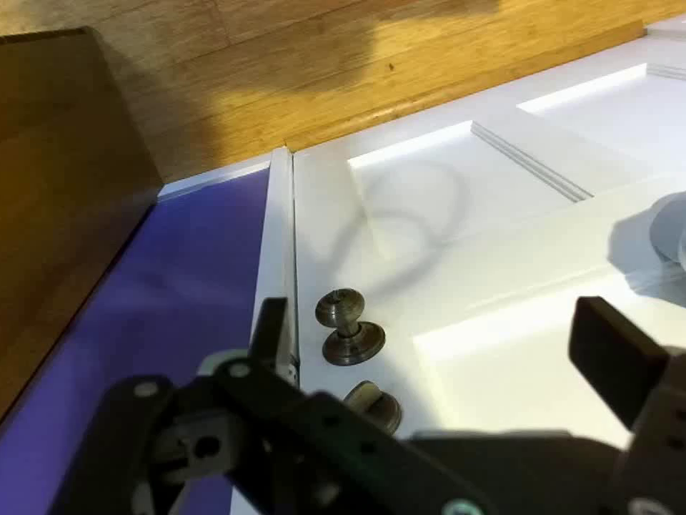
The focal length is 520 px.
Input: the camera and the spot at pixel (226, 340) more than 1 m apart? True or false?
Output: false
Input: Is the doorknob at pixel (341, 308) at a shallower depth than the spot at pixel (582, 326)? True or false?
Output: false
Input: Has the spot at pixel (381, 364) got more than 1 m of space between it and the camera? True or false?
Output: false
Input: I need to know which of the spot at pixel (355, 78) and the spot at pixel (93, 451) is farther from the camera.
Output: the spot at pixel (355, 78)
Input: What's the z-distance of the spot at pixel (154, 264) from the camera? Answer in metres.
Output: approximately 0.943 m
Input: camera to the spot at pixel (633, 33) distance pls
Answer in metres.
Output: approximately 1.335 m
Input: Give an estimate of the distance between the spot at pixel (633, 33) and the doorknob at pixel (341, 308). Answer in metres.
Output: approximately 1.254 m
